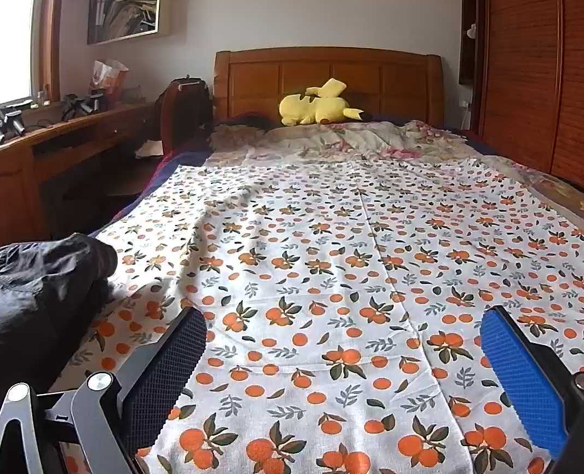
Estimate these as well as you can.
Which one is closer to the lens, the spot at (366, 22) or the spot at (319, 282), in this image? Reply in plain English.

That would be the spot at (319, 282).

What's the camera depth reading for the spot at (382, 33)? Measure in metres. Reply in plain English.

1.88 m, roughly.

If I'm looking through this camera, how far away is the spot at (118, 47)? Measure in metres. Reply in plain English.

1.90 m.

